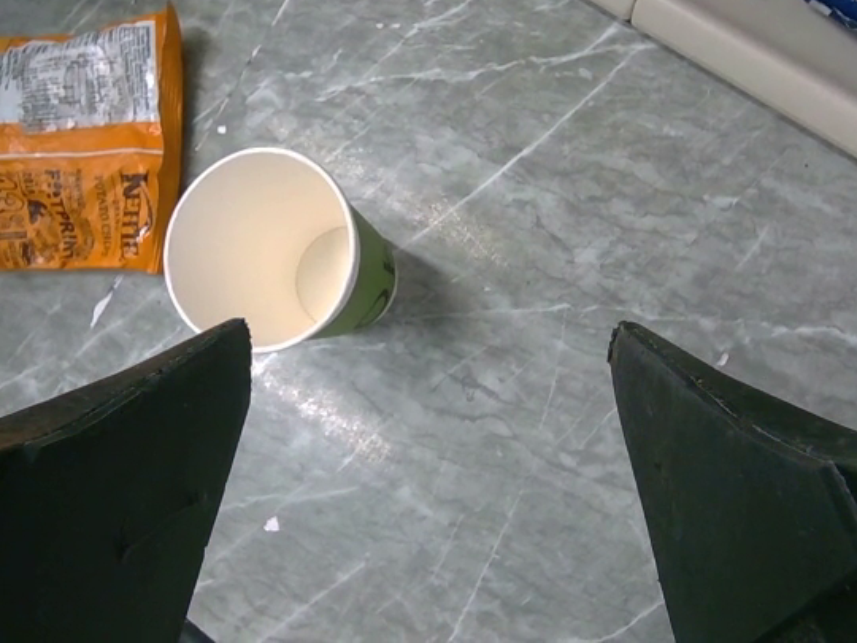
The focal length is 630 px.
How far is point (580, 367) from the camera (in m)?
0.334
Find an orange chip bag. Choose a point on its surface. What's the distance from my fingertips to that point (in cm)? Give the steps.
Where the fingertips would meet: pixel (430, 336), depth ~ 14.9 cm
Orange chip bag: pixel (45, 143), depth ~ 38.9 cm
Ahead = object depth - fingertip depth = 38.9 - 14.9 = 24.0 cm
Right of the fingertips ~ -25.1 cm
Down from the fingertips ~ -9.1 cm
Distance = sqrt(ahead**2 + right**2 + down**2) = sqrt(24.0**2 + (-25.1)**2 + (-9.1)**2) = 35.9 cm
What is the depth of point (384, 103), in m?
0.382
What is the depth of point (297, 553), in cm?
34.9
